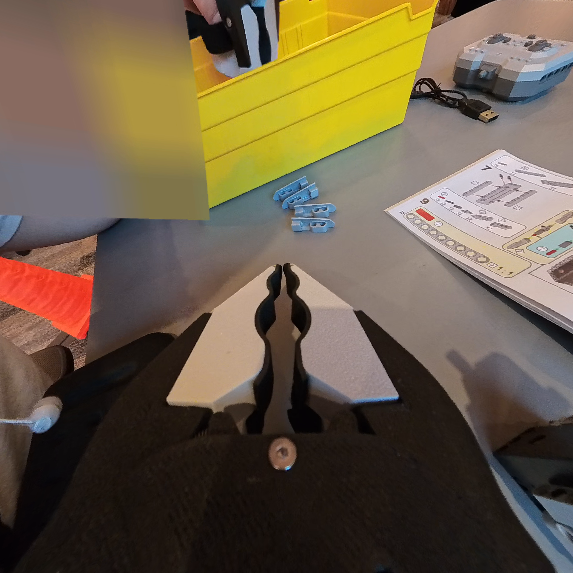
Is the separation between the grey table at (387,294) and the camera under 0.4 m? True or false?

true

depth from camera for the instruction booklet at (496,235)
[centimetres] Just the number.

17.2

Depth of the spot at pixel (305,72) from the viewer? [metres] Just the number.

0.203

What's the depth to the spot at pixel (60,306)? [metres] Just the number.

1.032

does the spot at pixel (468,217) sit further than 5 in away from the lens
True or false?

true

